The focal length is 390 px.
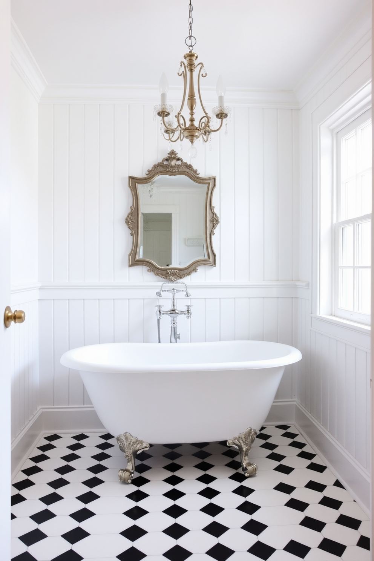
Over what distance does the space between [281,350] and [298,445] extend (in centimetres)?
68

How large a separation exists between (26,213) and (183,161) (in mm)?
1219

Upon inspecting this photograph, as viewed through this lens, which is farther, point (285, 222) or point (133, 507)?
point (285, 222)

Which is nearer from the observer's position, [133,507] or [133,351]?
[133,507]

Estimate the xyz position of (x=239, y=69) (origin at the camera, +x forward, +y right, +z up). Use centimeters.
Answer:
(271, 37, 148)

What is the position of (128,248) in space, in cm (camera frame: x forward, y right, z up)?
(300, -46, 25)

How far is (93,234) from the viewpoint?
118 inches

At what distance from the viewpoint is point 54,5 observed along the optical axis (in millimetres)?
2021

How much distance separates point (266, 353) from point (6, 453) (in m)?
1.98

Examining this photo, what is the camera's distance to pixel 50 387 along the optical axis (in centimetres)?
298

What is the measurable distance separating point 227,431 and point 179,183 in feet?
6.01

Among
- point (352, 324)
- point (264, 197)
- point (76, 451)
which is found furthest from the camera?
point (264, 197)

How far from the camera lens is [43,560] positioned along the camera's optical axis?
5.29 ft

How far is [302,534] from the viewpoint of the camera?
1770mm

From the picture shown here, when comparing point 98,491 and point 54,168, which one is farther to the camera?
point 54,168

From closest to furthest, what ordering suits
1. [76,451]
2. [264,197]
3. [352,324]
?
[352,324] < [76,451] < [264,197]

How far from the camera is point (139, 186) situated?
298 centimetres

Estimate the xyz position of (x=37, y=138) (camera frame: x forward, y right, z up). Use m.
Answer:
(2.95, -1.14, 1.09)

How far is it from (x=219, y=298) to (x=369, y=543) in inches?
70.4

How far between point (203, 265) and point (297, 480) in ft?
5.22

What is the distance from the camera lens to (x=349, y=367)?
2.25 metres

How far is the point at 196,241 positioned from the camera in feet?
9.89

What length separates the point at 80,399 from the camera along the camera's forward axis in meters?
2.99
